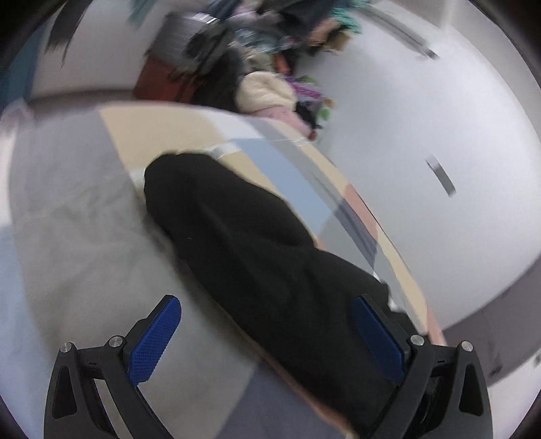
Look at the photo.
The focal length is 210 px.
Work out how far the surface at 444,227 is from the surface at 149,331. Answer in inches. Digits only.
76.8

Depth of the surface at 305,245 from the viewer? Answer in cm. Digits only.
21.4

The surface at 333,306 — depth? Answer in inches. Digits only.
7.0

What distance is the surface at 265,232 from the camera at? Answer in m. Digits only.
0.194

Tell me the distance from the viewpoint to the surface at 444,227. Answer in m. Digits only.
1.282

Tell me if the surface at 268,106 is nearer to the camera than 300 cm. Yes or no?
Yes.

